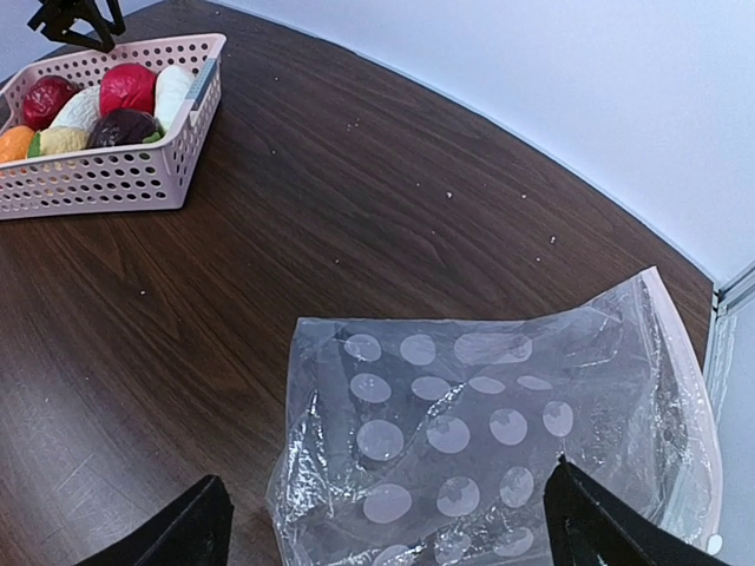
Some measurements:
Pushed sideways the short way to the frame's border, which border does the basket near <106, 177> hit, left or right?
Left

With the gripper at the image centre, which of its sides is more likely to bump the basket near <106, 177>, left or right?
Left

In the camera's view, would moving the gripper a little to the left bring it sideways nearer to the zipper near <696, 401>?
No

